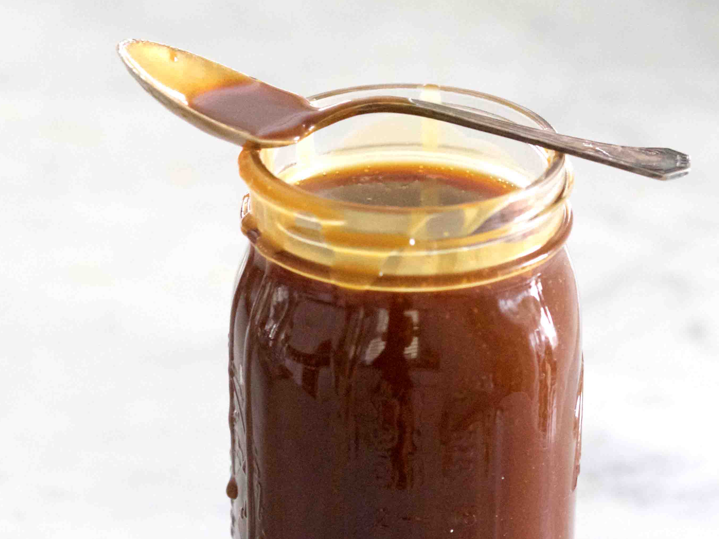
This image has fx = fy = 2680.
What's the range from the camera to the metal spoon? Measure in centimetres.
72.7cm

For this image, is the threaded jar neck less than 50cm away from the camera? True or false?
false

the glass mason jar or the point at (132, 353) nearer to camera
the glass mason jar

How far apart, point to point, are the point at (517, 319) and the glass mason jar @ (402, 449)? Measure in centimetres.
4.6cm

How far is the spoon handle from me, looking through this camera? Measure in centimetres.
70.6cm

